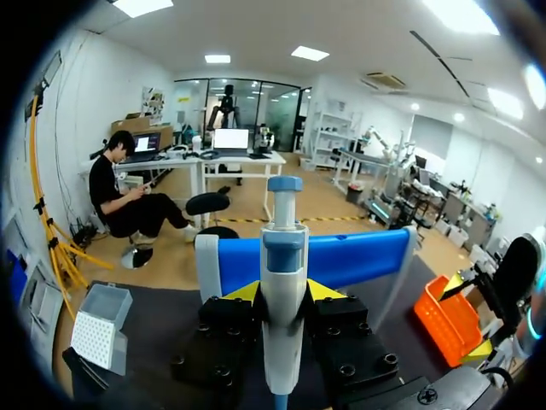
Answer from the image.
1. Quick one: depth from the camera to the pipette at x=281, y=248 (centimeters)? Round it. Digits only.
8
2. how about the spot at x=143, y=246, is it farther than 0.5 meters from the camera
yes
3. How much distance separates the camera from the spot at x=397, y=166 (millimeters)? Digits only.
2360
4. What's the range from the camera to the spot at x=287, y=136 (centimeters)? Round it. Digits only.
543
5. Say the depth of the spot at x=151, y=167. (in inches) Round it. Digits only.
50
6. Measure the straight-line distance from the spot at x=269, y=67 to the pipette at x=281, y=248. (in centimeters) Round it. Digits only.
528
